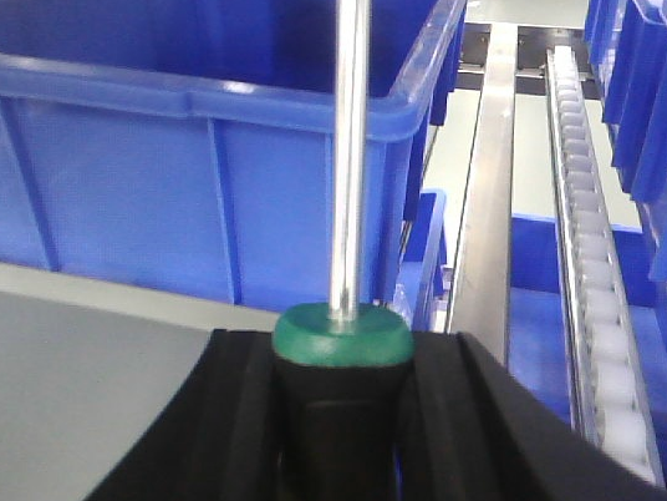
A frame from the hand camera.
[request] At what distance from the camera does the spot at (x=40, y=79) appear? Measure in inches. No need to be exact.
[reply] 13 inches.
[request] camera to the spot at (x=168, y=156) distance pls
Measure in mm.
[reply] 361 millimeters.
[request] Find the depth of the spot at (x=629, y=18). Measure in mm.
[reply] 576 millimeters.
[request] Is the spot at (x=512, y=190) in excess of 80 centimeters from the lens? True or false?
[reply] False.
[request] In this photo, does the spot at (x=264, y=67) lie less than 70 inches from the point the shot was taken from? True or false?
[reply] True.
